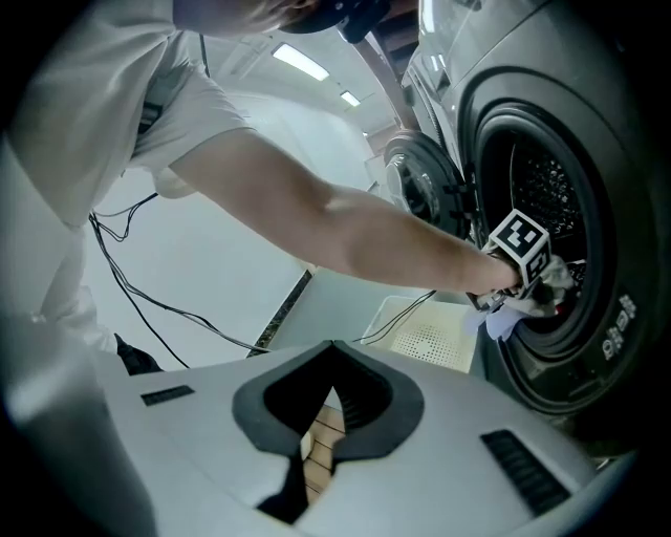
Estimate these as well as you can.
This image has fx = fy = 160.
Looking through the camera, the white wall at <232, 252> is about 96.3 cm away.
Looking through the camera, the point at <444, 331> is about 52.5 cm away.
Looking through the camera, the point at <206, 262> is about 81.4 cm away.
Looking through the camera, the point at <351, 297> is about 103.1 cm away.
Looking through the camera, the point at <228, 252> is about 94.1 cm away.
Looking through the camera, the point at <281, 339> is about 101.6 cm away.
